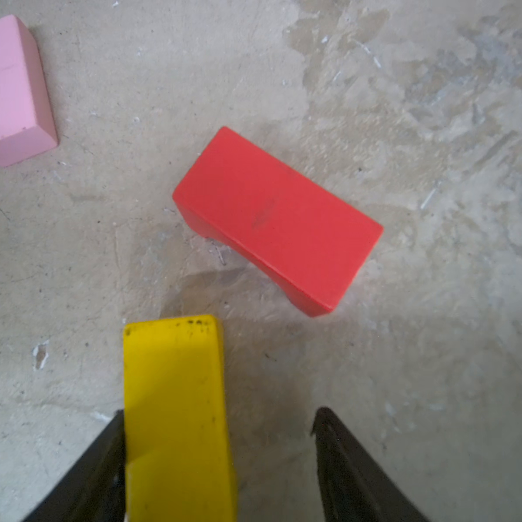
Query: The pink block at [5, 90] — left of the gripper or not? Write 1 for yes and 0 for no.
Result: 1
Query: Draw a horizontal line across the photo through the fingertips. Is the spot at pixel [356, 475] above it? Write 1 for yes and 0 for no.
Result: 0.
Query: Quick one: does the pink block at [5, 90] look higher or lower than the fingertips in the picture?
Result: Higher.
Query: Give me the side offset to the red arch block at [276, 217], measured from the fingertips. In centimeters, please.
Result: Right: 1.8 cm.
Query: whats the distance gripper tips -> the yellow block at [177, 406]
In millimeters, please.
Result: 21 mm.
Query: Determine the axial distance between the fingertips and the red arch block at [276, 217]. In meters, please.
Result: 0.024 m.
